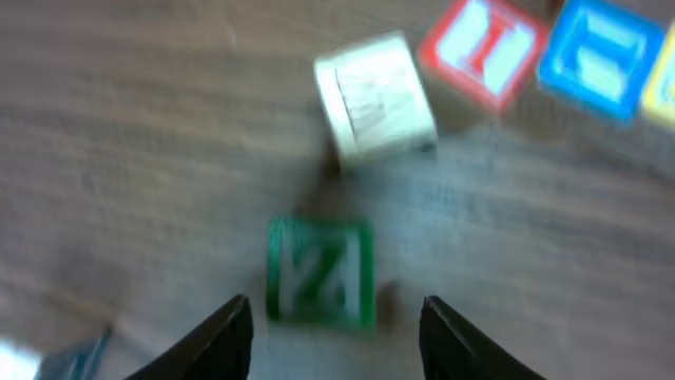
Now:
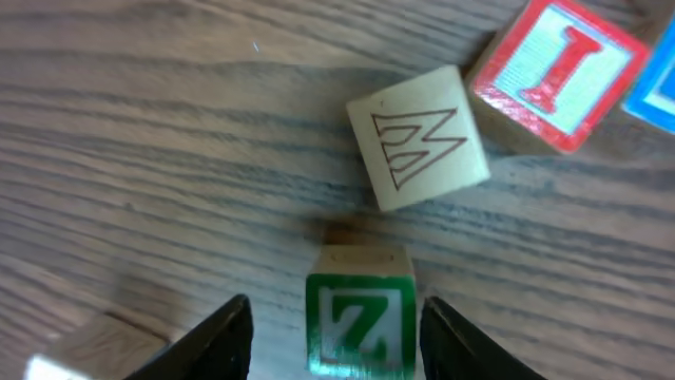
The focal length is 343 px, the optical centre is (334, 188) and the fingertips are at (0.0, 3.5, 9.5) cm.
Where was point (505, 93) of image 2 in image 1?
[446, 61]
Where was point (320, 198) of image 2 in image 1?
[284, 174]
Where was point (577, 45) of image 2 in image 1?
[495, 25]
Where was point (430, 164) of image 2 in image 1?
[385, 115]
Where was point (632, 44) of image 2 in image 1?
[536, 26]
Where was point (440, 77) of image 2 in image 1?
[390, 44]
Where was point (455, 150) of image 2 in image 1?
[405, 103]
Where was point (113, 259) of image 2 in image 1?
[60, 235]
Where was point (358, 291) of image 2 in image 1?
[317, 233]
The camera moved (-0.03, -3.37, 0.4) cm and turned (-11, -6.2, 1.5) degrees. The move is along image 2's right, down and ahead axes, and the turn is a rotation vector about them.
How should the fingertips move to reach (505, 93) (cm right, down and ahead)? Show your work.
Same point in image 1: (446, 61)
Lens distortion: small
With the camera's turn undone = (446, 61) rotated by (11, 6.2, -1.5) degrees = (498, -33)
Shift in y = -33 − 93 = -126 px
Pixels from centre = -33 − 188 = -221 px
Depth = (focal length × move down − pixels from centre × move ahead) / shift = (343 × (-3.37) − (-221) × 0.4) / (-126) = (-1155.91 − (-88.4)) / (-126) = -1067.51 / (-126) = 8.5 cm
Right of the camera = (x − centre x) × depth / focal length = (505 − 334) × 8.5 / 343 = 4.2 cm
Down from the camera = (y − centre y) × depth / focal length = (93 − 188) × 8.5 / 343 = -2.4 cm
From the fingertips = (right, down, depth) − fingertips = (4.2, -2.4, 8.5) − (0.0, 3.5, 9.5) = (4.2, -5.9, -1.0) cm
Would closing now pinch that exact spot? no
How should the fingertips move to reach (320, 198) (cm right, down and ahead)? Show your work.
Same point in image 1: (284, 174)
Lens distortion: small
With the camera's turn undone = (284, 174) rotated by (11, 6.2, -1.5) degrees = (320, 108)
Shift in y = 108 − 198 = -90 px
Pixels from centre = 108 − 188 = -80 px
Depth = (focal length × move down − pixels from centre × move ahead) / shift = (343 × (-3.37) − (-80) × 0.4) / (-90) = (-1155.91 − (-32)) / (-90) = -1123.91 / (-90) = 12.5 cm
Right of the camera = (x − centre x) × depth / focal length = (320 − 334) × 12.5 / 343 = -0.5 cm
Down from the camera = (y − centre y) × depth / focal length = (198 − 188) × 12.5 / 343 = 0.4 cm
From the fingertips = (right, down, depth) − fingertips = (-0.5, 0.4, 12.5) − (0.0, 3.5, 9.5) = (-0.5, -3.1, 3.0) cm
Would closing now pinch that exact spot? no
